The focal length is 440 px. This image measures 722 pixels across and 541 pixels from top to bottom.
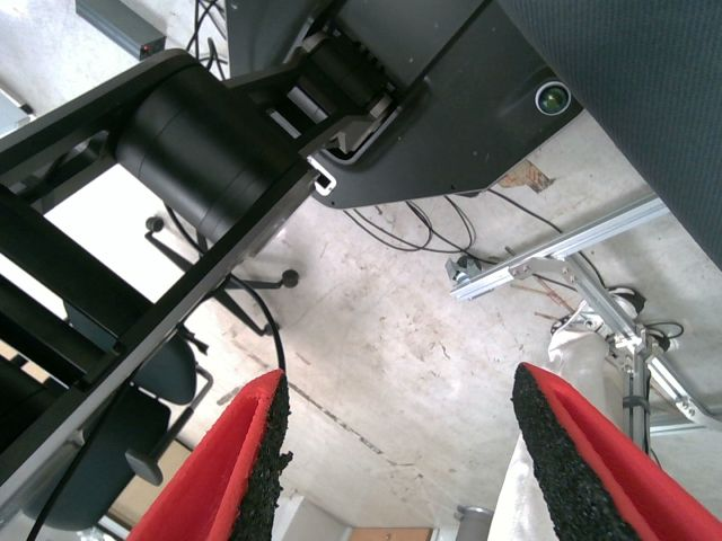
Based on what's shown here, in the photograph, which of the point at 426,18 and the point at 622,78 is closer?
the point at 622,78

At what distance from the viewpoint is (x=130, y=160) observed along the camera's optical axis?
1.243ft

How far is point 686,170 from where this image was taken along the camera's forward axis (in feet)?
0.367

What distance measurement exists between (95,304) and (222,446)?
264 millimetres

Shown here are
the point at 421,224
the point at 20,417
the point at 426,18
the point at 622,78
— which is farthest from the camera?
the point at 421,224

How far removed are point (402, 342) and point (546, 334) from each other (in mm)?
555

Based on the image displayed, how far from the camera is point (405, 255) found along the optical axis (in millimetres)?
1425

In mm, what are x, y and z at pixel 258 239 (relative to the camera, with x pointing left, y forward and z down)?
(91, 375, -33)

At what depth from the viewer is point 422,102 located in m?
0.753

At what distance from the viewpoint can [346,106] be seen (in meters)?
0.674

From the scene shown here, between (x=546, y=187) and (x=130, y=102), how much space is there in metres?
0.961

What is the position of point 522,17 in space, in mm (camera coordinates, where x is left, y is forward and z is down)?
(-39, 107, -65)

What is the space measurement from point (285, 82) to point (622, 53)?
23.78 inches

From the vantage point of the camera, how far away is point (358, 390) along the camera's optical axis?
2.119 meters

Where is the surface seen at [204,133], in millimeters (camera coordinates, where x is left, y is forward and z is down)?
(135, 366, -122)

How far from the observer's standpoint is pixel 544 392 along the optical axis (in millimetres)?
85

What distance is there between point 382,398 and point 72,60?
1.800m

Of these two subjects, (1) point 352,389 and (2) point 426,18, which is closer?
(2) point 426,18

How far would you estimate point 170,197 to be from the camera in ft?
1.273

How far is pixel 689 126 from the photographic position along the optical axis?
105 mm

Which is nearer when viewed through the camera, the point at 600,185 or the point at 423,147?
the point at 423,147

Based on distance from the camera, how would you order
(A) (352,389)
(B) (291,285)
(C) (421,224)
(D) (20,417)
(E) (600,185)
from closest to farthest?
(D) (20,417) → (E) (600,185) → (C) (421,224) → (B) (291,285) → (A) (352,389)

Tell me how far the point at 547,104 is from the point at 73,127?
64.5 centimetres
